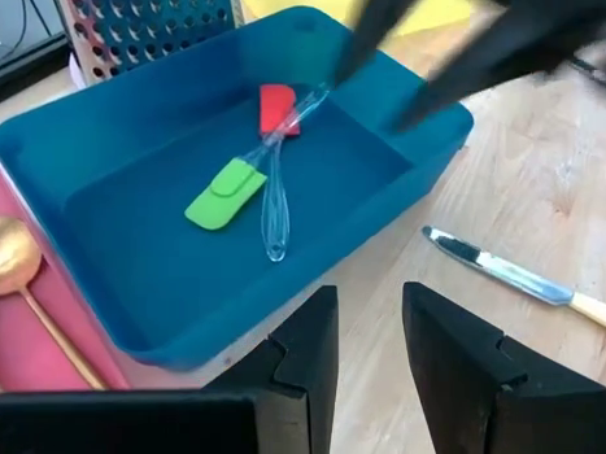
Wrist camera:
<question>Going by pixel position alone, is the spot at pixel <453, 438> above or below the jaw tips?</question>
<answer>In the image, the spot at pixel <453, 438> is below the jaw tips.</answer>
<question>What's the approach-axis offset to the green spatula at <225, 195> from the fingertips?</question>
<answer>The fingertips would come level with the green spatula at <225, 195> after a forward move of 192 mm.</answer>
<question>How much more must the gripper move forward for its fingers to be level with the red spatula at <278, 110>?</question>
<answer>The approach-axis offset between the TCP and the red spatula at <278, 110> is 265 mm.</answer>
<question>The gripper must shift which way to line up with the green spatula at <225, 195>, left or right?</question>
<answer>Compared with the jaws, the green spatula at <225, 195> is off to the left.</answer>
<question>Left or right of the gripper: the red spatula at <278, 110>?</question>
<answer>For alignment with the red spatula at <278, 110>, the direction of travel is left.</answer>
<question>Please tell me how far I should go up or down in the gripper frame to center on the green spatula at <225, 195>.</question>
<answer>The up/down move of the end effector in its own frame that lines it up with the green spatula at <225, 195> is 27 mm down.</answer>
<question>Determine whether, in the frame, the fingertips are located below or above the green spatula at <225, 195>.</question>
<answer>The fingertips appear below the green spatula at <225, 195> in the frame.</answer>
